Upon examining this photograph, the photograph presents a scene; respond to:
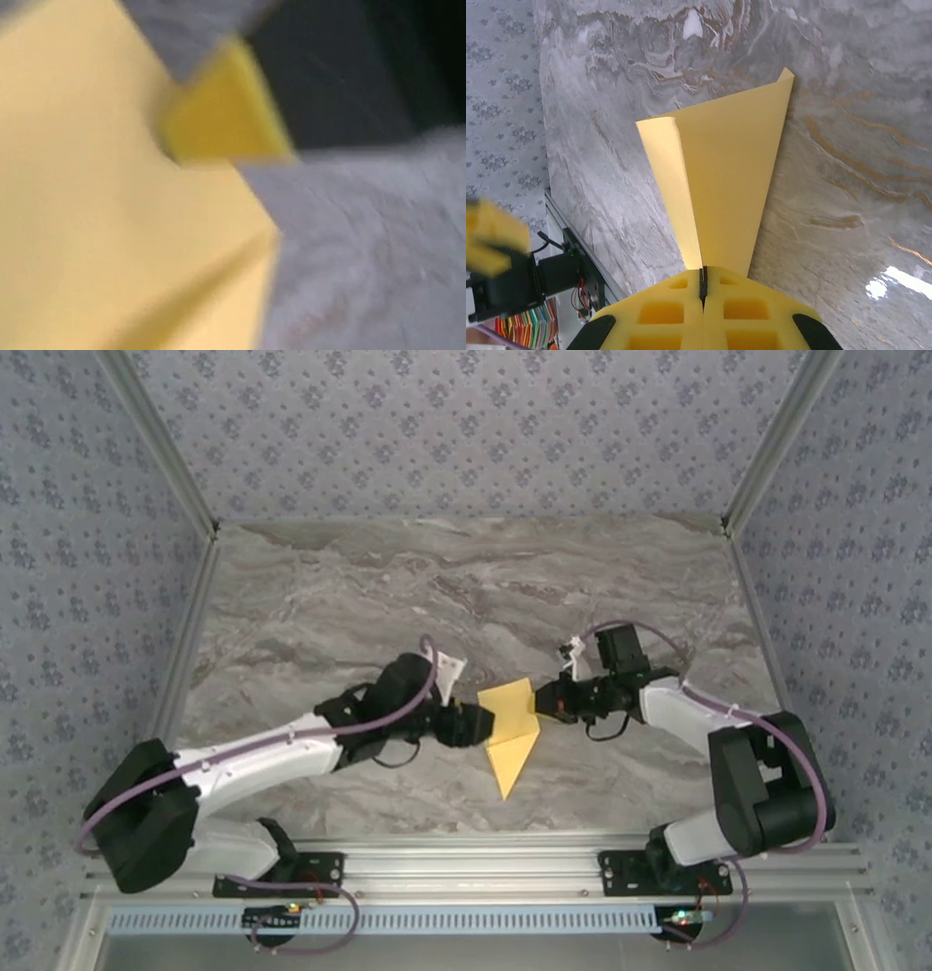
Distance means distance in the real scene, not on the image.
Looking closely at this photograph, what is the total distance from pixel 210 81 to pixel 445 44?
61 mm

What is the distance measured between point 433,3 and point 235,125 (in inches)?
2.31

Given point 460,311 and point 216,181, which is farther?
point 460,311

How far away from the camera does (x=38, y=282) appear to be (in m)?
0.16

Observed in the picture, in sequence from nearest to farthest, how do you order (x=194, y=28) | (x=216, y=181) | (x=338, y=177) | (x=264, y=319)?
(x=216, y=181)
(x=264, y=319)
(x=194, y=28)
(x=338, y=177)

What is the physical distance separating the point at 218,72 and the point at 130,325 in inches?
2.97

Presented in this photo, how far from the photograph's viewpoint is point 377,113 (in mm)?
162

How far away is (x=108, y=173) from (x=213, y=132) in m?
0.03

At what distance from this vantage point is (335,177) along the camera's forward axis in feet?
1.10

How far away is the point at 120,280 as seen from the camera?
0.17 metres

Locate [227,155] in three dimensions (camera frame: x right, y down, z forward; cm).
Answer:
(-0.2, -0.5, 17.1)

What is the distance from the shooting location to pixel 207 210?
19.0cm

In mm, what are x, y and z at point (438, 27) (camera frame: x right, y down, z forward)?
(52, -37, 168)

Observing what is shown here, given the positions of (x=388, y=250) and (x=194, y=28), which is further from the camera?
(x=388, y=250)

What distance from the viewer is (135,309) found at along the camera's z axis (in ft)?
0.57

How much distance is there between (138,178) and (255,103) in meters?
0.04

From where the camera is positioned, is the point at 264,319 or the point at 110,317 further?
the point at 264,319

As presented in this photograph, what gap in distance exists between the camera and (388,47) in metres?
0.16

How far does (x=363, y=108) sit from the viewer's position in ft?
0.53

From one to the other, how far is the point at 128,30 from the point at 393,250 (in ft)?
0.71

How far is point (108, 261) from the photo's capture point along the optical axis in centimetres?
17.1

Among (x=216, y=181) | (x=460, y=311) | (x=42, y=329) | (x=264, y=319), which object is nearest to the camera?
(x=42, y=329)

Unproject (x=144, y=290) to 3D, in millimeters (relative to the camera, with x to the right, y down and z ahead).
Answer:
(-26, 34, 177)
